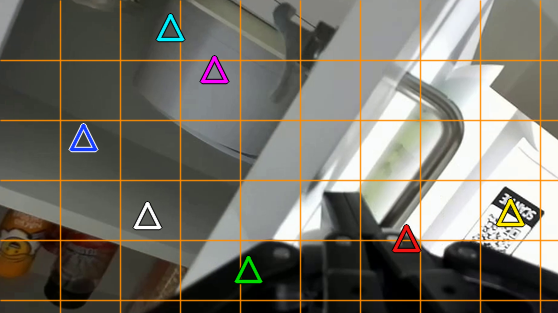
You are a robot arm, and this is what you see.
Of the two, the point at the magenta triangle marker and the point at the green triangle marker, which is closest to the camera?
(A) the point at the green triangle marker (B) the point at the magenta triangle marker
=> (A)
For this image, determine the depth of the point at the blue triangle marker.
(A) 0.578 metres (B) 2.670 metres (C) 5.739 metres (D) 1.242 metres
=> (A)
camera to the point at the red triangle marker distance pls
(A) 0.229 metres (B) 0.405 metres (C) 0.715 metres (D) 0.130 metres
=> (D)
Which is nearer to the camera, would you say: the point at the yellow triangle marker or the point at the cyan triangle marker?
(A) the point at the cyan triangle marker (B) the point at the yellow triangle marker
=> (A)
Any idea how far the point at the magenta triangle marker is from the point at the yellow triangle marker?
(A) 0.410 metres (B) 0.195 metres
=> (A)
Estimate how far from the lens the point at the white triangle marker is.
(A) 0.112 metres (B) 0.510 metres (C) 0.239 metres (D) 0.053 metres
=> (B)
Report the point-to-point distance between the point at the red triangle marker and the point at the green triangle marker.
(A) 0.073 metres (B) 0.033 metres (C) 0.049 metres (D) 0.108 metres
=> (C)
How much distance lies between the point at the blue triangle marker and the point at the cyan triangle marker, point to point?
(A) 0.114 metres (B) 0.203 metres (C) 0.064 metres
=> (B)
